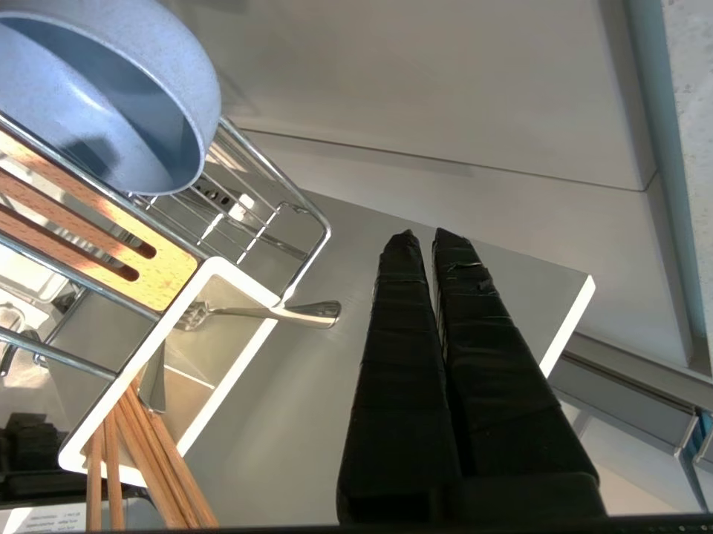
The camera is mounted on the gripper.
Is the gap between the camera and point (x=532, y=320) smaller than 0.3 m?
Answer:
Yes
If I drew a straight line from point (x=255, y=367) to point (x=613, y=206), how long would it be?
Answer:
0.263 m
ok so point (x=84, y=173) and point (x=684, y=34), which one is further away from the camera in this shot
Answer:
Point (x=84, y=173)
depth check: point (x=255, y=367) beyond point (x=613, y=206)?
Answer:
Yes
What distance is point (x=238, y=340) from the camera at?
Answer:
0.340 m
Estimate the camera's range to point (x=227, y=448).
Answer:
0.324 m
